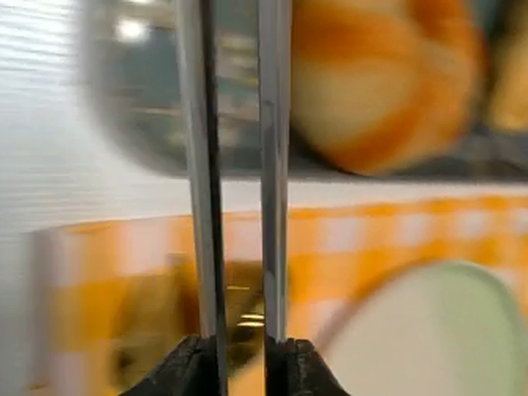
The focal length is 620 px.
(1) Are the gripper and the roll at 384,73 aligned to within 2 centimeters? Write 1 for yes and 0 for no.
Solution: 0
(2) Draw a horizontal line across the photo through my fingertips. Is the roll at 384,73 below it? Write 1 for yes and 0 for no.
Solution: 0
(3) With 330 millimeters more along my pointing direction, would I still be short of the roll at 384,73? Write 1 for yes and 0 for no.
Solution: 0
